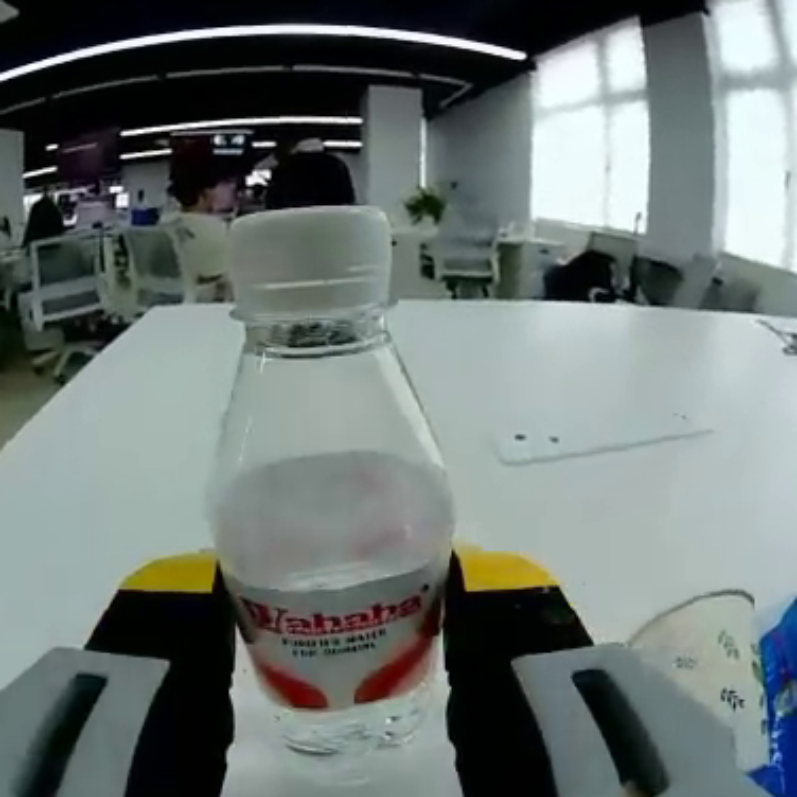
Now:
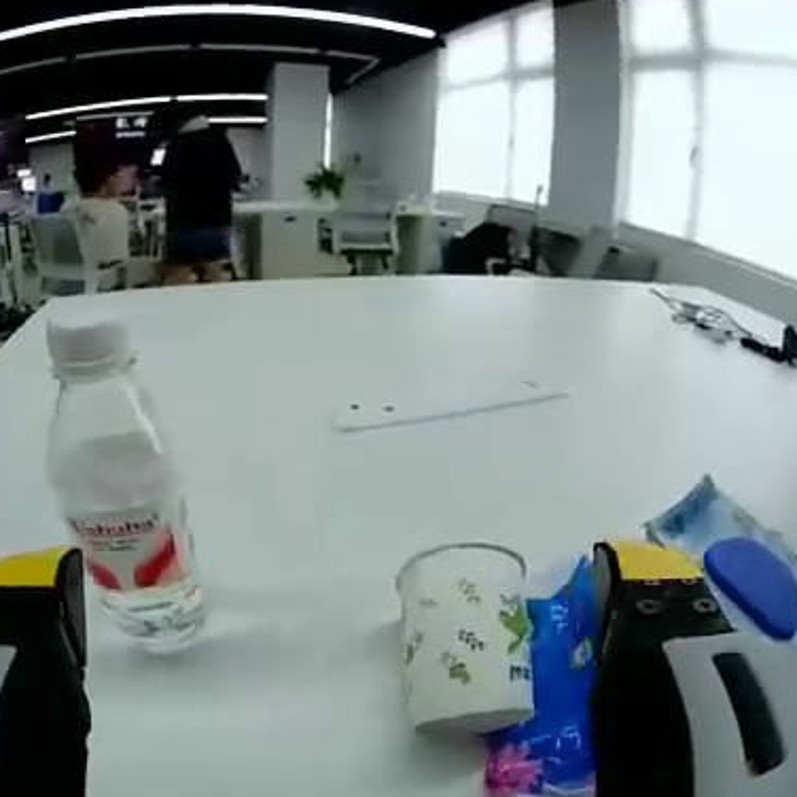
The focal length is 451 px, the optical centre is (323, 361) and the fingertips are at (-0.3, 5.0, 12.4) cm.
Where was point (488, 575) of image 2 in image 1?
[738, 625]
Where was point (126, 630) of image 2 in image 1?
[297, 751]
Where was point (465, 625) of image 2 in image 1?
[727, 684]
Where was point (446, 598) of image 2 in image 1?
[704, 656]
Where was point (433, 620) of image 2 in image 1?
[692, 682]
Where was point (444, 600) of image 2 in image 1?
[702, 658]
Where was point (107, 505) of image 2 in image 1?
[339, 575]
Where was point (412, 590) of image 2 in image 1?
[662, 646]
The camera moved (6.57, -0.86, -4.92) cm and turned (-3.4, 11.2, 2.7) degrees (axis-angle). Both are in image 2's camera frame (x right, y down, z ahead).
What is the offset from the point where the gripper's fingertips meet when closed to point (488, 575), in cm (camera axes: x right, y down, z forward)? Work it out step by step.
Match in image 1: (738, 625)
Lens distortion: too large to triangulate
Estimated depth ≈ 17.2 cm
Right of the camera ≈ 7.2 cm
Down from the camera ≈ 9.3 cm
Offset = (right, down, depth) - fingertips = (7.2, 9.3, 17.2) - (-0.3, 5.0, 12.4) = (7.5, 4.3, 4.8) cm
Between the fingers? no
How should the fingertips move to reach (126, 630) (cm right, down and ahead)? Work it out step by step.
Match in image 1: (297, 751)
Lens distortion: too large to triangulate
Estimated depth ≈ 17.6 cm
Right of the camera ≈ -9.7 cm
Down from the camera ≈ 13.1 cm
Offset = (right, down, depth) - fingertips = (-9.7, 13.1, 17.6) - (-0.3, 5.0, 12.4) = (-9.4, 8.1, 5.2) cm
Between the fingers? no
